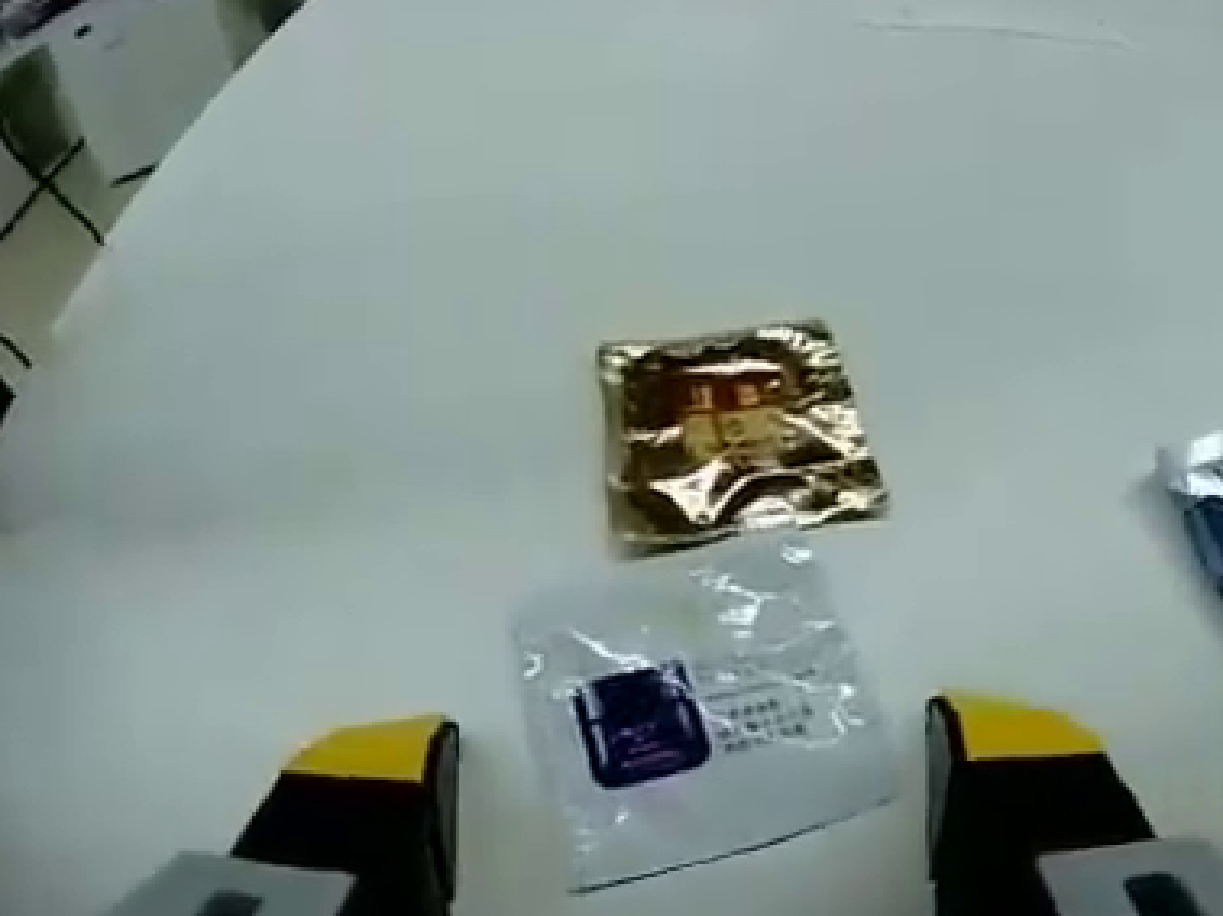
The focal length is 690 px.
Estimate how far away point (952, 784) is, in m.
0.077
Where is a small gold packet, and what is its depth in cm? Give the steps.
Pixel: (736, 428)
Endpoints: (613, 448), (857, 419)
Apparent size = √((857 − 613)² + (448 − 419)²) = 246 px
True size ≈ 6.2 cm
Depth = focal length × true size ÷ apparent size = 690 × 6.2 ÷ 246 = 17.4 cm
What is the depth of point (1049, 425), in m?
0.165
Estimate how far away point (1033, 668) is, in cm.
12.4
